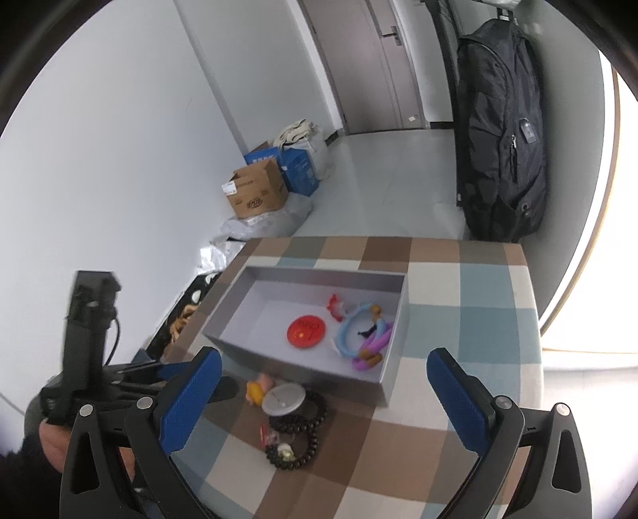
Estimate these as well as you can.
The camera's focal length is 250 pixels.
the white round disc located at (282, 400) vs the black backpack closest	the white round disc
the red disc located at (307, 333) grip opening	44 mm
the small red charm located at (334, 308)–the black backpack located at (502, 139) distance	356 mm
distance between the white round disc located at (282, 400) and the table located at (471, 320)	194 mm
